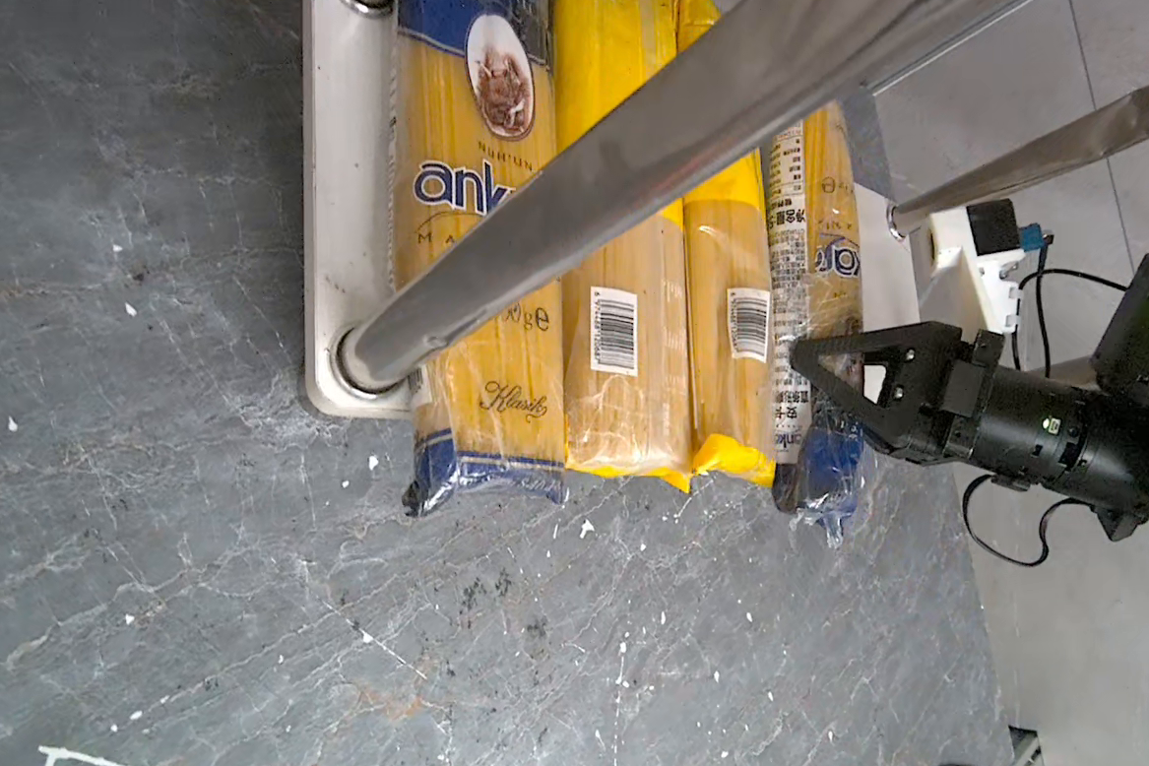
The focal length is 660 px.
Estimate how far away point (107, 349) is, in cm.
26.7
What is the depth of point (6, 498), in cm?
24.1
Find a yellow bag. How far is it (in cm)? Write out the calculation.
Position in the image: (729, 271)
Edge pixels: (687, 322), (770, 319)
Apparent size = √((770 - 687)² + (322 - 319)²) = 83 px
Actual size ≈ 4.7 cm
Distance = focal length × actual size / apparent size = 660 × 4.7 / 83 = 37.4 cm
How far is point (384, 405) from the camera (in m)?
0.268
